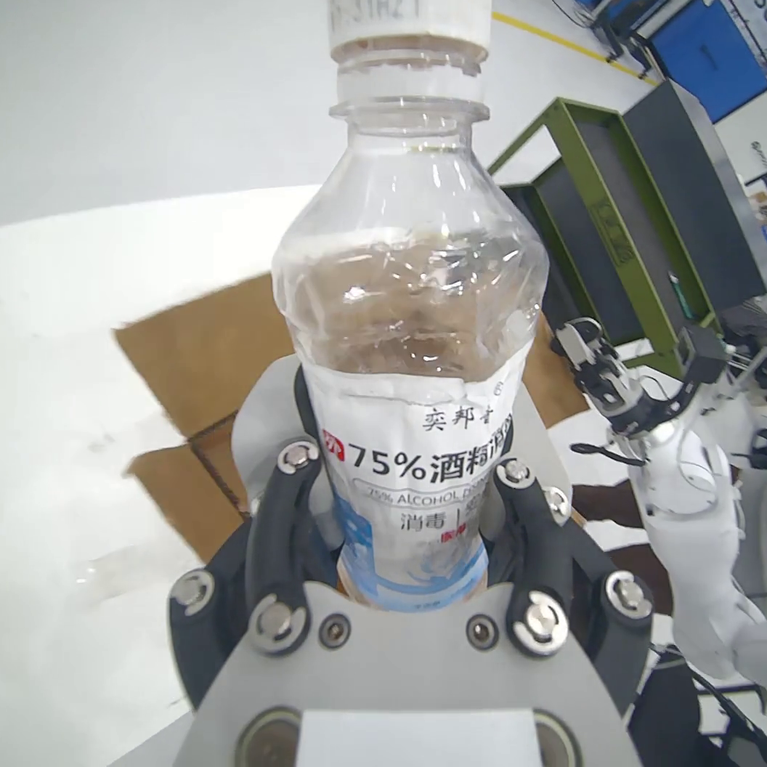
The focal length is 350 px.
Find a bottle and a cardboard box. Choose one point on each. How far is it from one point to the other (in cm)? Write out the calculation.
Bottle: pixel (410, 278), depth: about 6.6 cm
Cardboard box: pixel (200, 355), depth: about 24.6 cm
Gap in the image plane: about 15.2 cm
Depth gap = 24.6 - 6.6 = 18.0 cm
Distance = sqrt(gap in the image plane^2 + depth gap^2) = sqrt(15.2^2 + 18.0^2) = 23.6 cm
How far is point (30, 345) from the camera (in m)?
0.356
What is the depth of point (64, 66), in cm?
93.7
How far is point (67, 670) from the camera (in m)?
0.314
